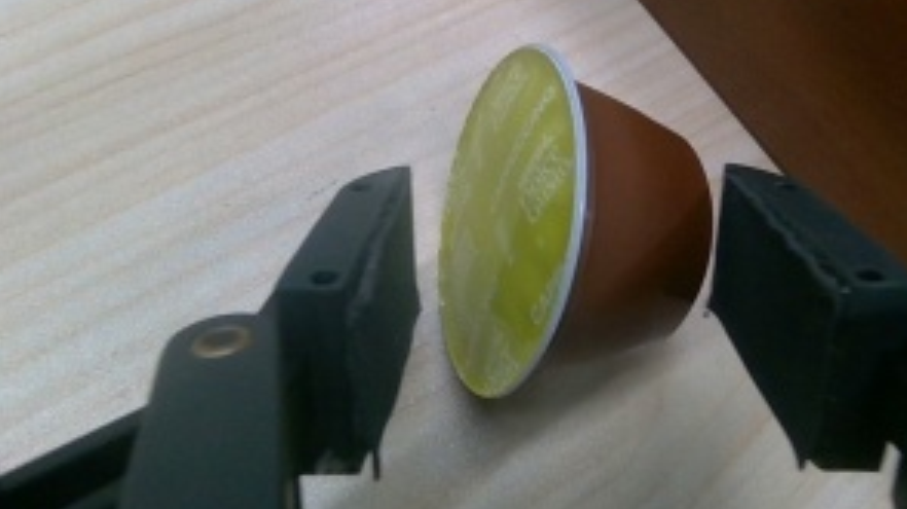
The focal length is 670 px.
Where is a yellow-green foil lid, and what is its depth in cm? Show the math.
Position in the image: (519, 180)
Edges: (488, 397), (538, 49)
Size in the image = sqrt((538 - 488)^2 + (397 - 49)^2) = 352 px
Real size: about 4.4 cm
Distance from the camera = focal length * real size / size in the image = 670 * 4.4 / 352 = 8.4 cm
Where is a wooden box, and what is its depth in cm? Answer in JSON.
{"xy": [877, 81], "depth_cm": 11.0}
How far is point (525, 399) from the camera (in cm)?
11.9
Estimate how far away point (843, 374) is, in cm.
6.9
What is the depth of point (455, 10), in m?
0.15
